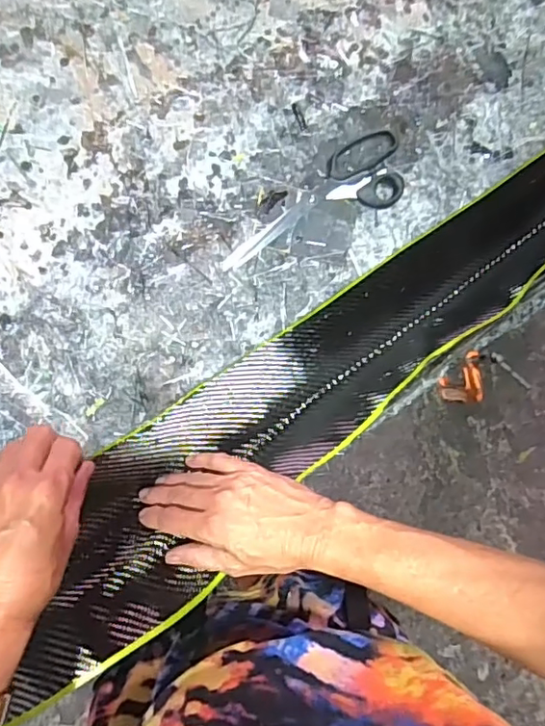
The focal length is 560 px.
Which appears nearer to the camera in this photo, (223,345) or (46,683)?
(46,683)

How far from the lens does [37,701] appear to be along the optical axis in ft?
1.397

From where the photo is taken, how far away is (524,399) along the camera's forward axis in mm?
1560

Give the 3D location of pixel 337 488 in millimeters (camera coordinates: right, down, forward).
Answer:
(163, 315, 1404)

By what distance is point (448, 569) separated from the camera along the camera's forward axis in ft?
1.283

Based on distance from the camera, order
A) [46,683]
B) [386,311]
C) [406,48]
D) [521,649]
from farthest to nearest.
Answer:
[406,48] → [386,311] → [46,683] → [521,649]

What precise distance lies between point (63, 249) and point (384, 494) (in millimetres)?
1087

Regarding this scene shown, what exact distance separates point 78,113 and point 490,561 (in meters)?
0.589

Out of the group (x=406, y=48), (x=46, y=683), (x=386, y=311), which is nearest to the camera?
(x=46, y=683)

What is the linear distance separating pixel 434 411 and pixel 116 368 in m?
1.084

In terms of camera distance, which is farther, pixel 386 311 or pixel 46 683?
pixel 386 311

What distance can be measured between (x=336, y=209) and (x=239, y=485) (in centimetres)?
35.2

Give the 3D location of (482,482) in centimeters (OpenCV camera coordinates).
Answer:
(56.4, 32.1, 150.1)

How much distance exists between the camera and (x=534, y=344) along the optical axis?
1587 mm

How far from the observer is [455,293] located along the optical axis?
2.047 ft

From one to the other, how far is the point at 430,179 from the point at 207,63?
0.953 feet

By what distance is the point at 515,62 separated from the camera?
0.696m

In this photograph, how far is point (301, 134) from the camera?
0.645 m

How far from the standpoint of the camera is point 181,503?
1.491ft

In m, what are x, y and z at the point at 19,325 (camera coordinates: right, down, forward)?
(-0.266, -0.039, 0.590)

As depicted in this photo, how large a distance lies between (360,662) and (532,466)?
4.357 ft

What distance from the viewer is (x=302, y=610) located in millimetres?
589
